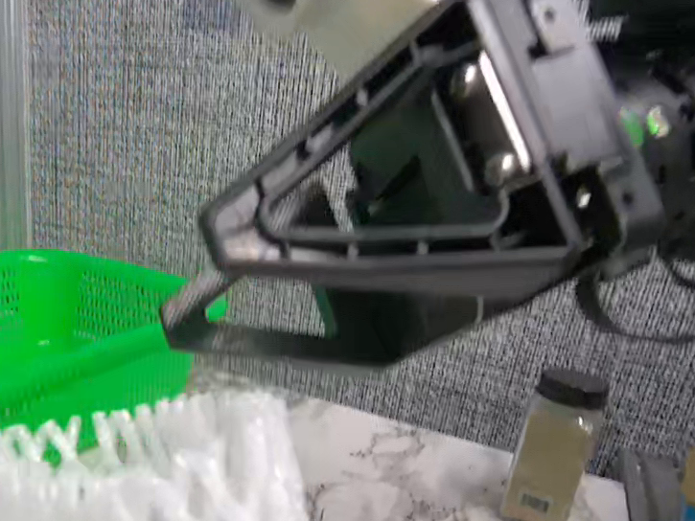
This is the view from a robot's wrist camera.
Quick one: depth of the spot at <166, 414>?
99 mm
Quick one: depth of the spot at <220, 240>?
140 mm
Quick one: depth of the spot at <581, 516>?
522 mm
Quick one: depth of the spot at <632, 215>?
170 mm
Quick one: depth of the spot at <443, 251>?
154 mm
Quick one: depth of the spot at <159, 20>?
716 mm
